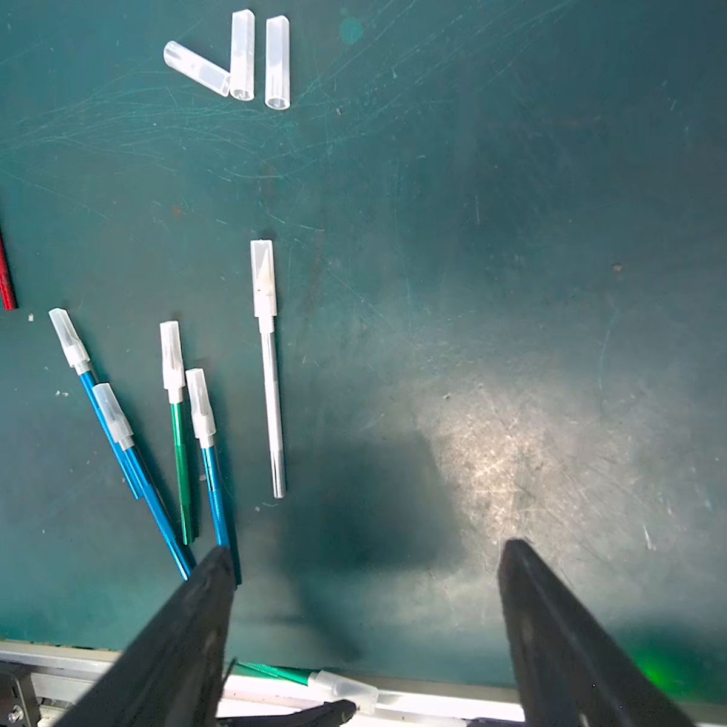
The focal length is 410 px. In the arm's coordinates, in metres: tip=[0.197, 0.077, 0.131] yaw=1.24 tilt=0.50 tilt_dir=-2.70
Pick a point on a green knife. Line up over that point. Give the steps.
Green knife: at (280, 673)
Spot straight below the gripper: (447, 421)
Gap right in the picture: about -0.104 m
Gap up in the picture: about -0.172 m
Picture right, in the arm's axes = (cos(yaw), sin(yaw)) = (cos(1.24), sin(1.24)) = (0.325, 0.946)
Picture up, in the arm's axes = (-sin(yaw), cos(yaw)) = (-0.946, 0.325)
Move = gap right * picture right + gap up * picture up = -0.104 * (0.325, 0.946) + (-0.172) * (-0.946, 0.325) = (0.129, -0.154) m
Target = tip + move = (0.197, 0.077) + (0.129, -0.154) = (0.326, -0.077) m
Distance to move = sqrt(0.129^2 + (-0.154)^2) = 0.201 m
Lined up before moving (within 0.02 m)? 0.201 >= 0.02, so no
